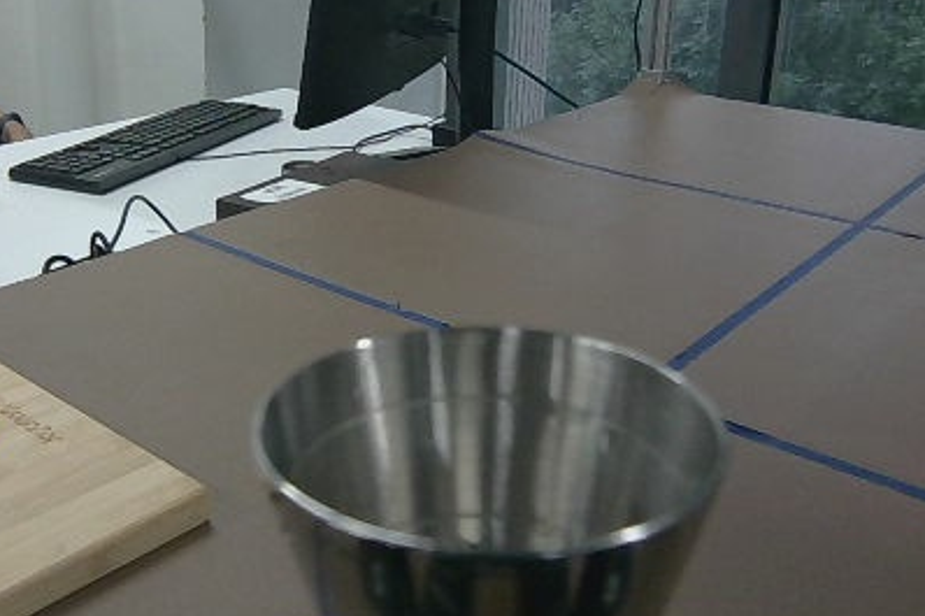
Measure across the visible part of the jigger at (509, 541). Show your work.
Real size ≈ 3.7 cm
Opposite edges: (291, 541), (691, 541)
Size in the image = 691 - 291 = 400 px
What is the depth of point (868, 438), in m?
0.569
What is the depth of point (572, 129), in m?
1.214
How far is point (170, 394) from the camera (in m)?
0.600
